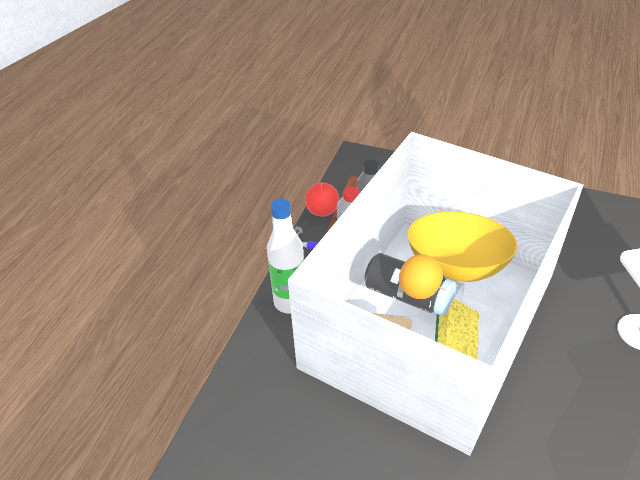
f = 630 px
the bottle @ (283, 253)-to-surface at (371, 55) depth gap = 88.6 in
the jar @ (389, 285) distance to camera = 38.8 in
depth to the bowl @ (463, 244) = 43.1 in
nearer of the sponge @ (459, 329) and the surface at (502, 144) = the sponge @ (459, 329)
the bowl @ (463, 244) distance from the bottle @ (283, 253) = 12.6 in
lens-to-surface at (481, 138) distance = 107.4 in
the surface at (566, 314) range from camera = 43.0 in
the surface at (291, 62) distance to camera = 127.4 in
